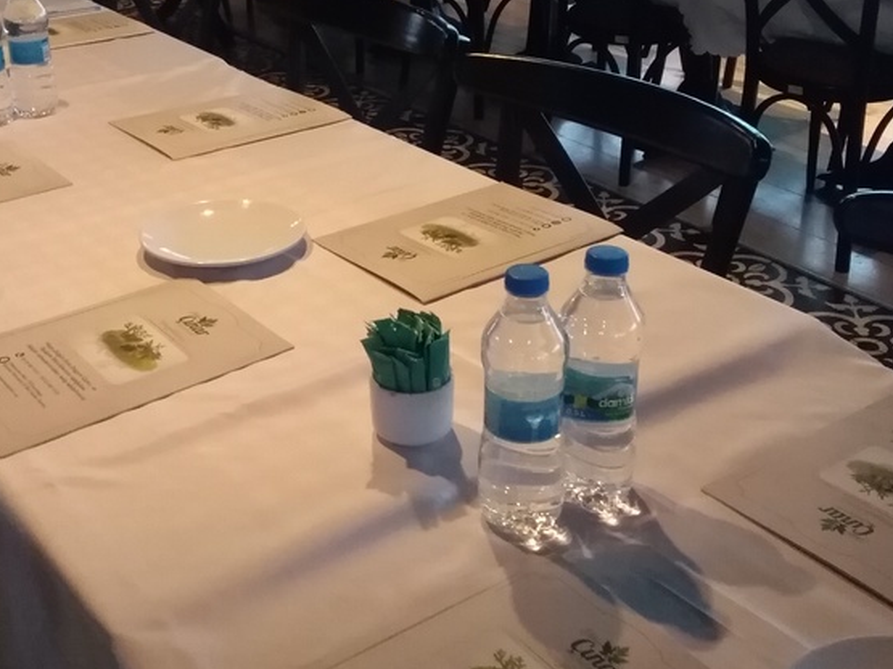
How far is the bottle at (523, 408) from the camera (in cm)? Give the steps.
Edges: (519, 263), (523, 547)
Real size ≈ 21.0 cm
Size in the image = √((523 - 519)² + (547 - 263)²) = 284 px
Focal length ≈ 1240 px
Distance from the camera = focal length · real size / size in the image = 1240 · 21.0 / 284 = 91.7 cm
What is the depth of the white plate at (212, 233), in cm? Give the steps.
Edges: (140, 239), (305, 228)
Real size ≈ 19.1 cm
Size in the image = √((305 - 140)² + (239 - 228)²) = 165 px
Distance from the camera = focal length · real size / size in the image = 1240 · 19.1 / 165 = 143.5 cm
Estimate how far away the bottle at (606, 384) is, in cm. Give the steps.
Edges: (601, 243), (601, 522)
Real size ≈ 21.3 cm
Size in the image = 522 - 243 = 279 px
Distance from the camera = focal length · real size / size in the image = 1240 · 21.3 / 279 = 94.7 cm
